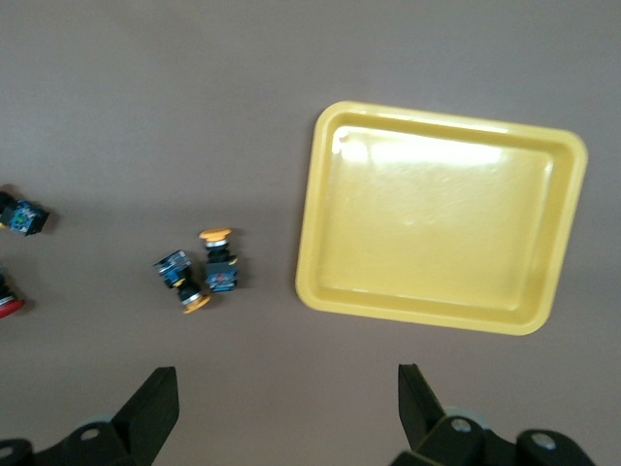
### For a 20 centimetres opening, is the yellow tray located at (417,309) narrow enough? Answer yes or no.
no

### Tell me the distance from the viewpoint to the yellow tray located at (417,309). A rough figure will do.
It's roughly 49 centimetres from the lens.

